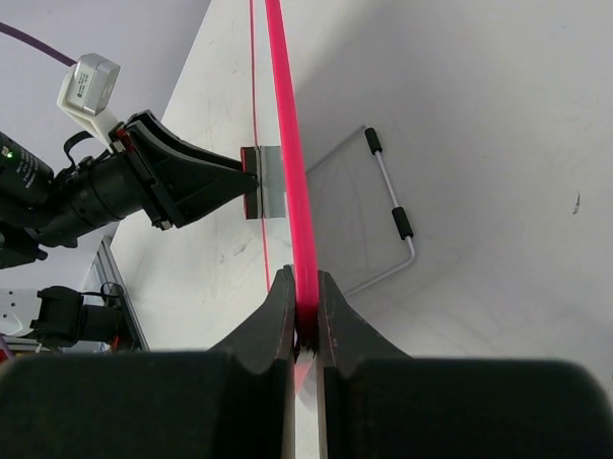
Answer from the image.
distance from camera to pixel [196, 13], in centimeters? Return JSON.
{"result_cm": 86.6}
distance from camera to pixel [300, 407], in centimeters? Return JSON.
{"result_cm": 35.0}
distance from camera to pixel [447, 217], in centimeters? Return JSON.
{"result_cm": 29.4}
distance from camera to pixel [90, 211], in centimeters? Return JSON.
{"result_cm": 35.0}
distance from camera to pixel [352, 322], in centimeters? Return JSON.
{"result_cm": 9.3}
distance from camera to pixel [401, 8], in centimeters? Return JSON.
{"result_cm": 38.4}
